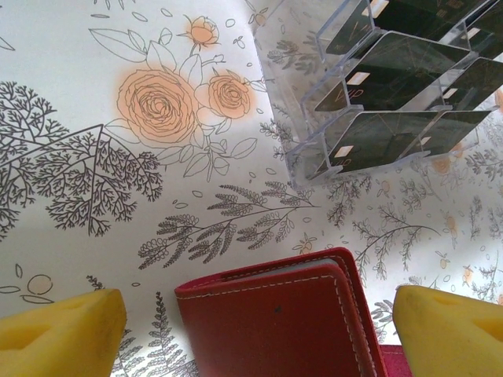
quick check: the dark VIP credit card @ (401, 64) left or right of the tool tip
Answer in JSON.
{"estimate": "right"}
In the wrist view, how should the gripper be shifted to sit in line with the red card holder @ (291, 317)? I need it in inches. Answer in JSON. Positive means right and up.
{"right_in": 0.4, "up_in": -0.2}
Camera frame question: should the TCP go up or down to point at the dark VIP credit card @ (401, 64)? Answer in JSON.
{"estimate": "up"}
Compute the distance along the gripper's forward axis from the finger tips to the dark VIP credit card @ (401, 64). I need it in inches. Answer in JSON.
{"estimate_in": 4.1}
